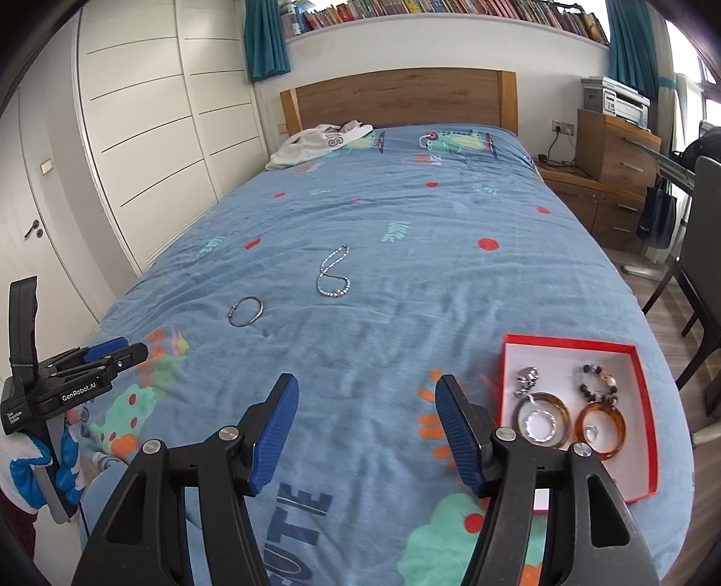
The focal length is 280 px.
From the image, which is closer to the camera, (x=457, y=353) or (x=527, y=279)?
(x=457, y=353)

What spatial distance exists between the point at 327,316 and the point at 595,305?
444 mm

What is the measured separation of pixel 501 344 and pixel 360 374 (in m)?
0.189

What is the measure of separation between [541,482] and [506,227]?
2.037 feet

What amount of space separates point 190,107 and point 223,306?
148.4 centimetres

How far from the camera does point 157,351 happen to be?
42.5cm

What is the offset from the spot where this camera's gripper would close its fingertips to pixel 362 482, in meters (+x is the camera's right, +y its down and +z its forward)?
(-0.006, 0.141, 0.112)

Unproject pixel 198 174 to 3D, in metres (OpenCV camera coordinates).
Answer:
(-0.980, -0.773, 1.272)

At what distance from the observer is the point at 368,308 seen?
0.421 metres

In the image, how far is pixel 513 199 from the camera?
69.3 centimetres

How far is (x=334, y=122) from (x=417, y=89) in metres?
0.606

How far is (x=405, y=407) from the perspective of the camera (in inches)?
11.57

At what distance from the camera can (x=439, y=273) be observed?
18.27 inches

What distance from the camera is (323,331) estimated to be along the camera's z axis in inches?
15.57

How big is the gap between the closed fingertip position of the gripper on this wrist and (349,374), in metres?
0.213

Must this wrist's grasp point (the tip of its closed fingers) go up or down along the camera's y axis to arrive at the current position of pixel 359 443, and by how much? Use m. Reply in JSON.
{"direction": "down", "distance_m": 0.109}

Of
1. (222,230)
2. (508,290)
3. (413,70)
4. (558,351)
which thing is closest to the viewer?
(558,351)

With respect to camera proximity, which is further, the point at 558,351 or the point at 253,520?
the point at 558,351

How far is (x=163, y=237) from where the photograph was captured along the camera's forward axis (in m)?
1.123

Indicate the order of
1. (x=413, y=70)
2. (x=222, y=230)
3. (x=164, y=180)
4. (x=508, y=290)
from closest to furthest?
(x=508, y=290), (x=222, y=230), (x=164, y=180), (x=413, y=70)

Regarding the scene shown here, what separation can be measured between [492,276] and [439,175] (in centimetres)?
61.0

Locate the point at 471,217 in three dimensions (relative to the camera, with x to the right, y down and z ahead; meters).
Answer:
(0.251, -0.217, 0.615)

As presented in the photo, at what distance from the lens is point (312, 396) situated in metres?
0.323

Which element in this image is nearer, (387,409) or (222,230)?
(387,409)

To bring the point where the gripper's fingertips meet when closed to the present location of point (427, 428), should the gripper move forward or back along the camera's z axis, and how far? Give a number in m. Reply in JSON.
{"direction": "forward", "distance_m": 0.143}

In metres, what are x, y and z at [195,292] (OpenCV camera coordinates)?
(-0.374, -0.032, 0.526)

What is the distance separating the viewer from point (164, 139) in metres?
0.963
